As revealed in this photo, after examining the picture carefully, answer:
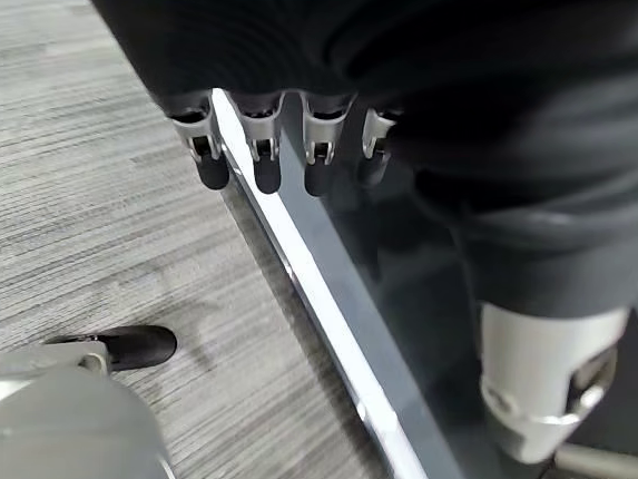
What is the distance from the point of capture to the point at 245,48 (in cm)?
6.9

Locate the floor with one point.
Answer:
[61, 235]

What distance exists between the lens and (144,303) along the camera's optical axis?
0.581 metres

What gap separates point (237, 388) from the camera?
0.599 m

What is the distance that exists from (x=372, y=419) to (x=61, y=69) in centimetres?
80.5

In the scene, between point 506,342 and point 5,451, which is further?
point 5,451

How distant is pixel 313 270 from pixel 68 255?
0.396 meters

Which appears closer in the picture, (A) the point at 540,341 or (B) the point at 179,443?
(A) the point at 540,341

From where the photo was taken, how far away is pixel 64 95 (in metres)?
0.631

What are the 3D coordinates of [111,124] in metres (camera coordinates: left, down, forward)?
(0.377, -0.208, 0.649)

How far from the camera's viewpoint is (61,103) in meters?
0.625

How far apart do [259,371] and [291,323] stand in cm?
10.7

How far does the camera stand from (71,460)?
118mm

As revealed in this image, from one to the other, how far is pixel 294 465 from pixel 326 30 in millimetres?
701

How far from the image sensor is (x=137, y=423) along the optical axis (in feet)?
0.462

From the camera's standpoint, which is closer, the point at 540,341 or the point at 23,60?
the point at 540,341

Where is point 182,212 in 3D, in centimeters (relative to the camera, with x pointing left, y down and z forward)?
(25.5, -5.0, 65.2)

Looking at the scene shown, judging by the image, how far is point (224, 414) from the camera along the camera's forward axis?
0.578m
